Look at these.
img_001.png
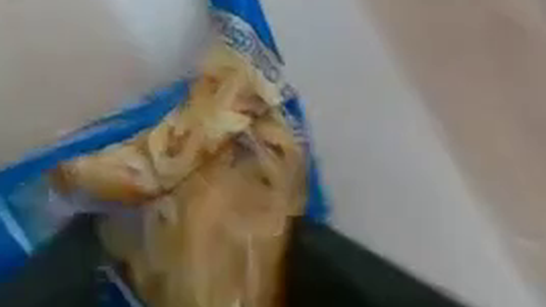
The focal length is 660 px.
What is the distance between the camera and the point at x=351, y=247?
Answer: 9.6 centimetres
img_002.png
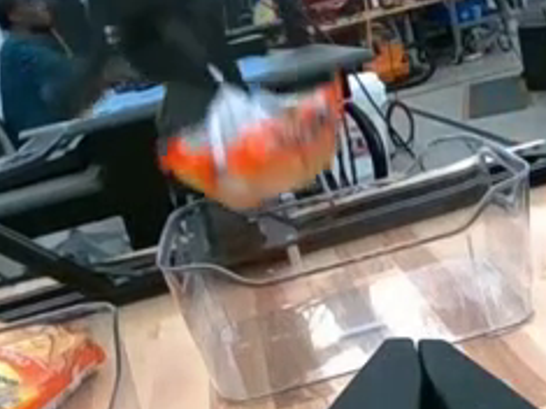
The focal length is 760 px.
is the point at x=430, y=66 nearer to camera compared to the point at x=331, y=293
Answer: no
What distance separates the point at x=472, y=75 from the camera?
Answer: 613.8 centimetres
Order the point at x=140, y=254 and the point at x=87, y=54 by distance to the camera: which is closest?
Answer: the point at x=87, y=54
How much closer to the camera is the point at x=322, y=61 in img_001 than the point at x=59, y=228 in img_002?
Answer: 107.6 centimetres
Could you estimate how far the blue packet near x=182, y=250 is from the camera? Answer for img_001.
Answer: 9.5 centimetres
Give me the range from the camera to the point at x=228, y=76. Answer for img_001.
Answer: 10.0 centimetres
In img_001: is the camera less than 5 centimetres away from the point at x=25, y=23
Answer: no
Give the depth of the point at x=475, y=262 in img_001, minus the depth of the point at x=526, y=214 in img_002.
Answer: -37.7 centimetres
